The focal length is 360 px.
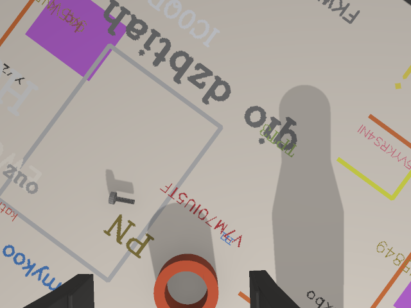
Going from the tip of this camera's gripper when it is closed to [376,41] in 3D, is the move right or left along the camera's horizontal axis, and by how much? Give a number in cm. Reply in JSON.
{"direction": "right", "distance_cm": 15.0}

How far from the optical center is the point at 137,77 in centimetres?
28.9

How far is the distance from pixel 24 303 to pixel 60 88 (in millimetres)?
172

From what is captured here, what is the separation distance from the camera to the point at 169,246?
28.7cm

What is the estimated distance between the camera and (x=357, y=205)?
0.941ft

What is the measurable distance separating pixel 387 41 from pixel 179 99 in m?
0.172

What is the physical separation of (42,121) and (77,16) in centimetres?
8.9

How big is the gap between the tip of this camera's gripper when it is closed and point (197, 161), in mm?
149

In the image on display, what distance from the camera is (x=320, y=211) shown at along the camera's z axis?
0.941ft

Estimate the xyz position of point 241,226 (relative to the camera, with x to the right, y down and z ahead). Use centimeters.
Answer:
(2.8, 5.8, 28.7)

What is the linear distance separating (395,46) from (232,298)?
0.239 meters

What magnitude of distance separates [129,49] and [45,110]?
0.083m

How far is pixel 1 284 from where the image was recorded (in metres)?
0.287

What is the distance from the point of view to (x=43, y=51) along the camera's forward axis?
289 mm

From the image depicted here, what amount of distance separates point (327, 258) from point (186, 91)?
17.3 centimetres

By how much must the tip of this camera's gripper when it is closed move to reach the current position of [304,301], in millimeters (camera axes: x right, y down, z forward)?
(92, 60, 138)

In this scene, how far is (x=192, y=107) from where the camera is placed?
288 mm

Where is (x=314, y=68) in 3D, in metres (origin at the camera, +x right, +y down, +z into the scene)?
(0.087, -0.068, 0.288)

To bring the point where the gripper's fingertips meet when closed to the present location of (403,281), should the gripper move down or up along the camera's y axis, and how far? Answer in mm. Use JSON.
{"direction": "down", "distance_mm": 44}

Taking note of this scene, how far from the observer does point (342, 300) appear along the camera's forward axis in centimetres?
28.6

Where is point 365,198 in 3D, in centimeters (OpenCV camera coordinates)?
(12.7, 3.5, 28.7)

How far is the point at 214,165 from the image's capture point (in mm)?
288
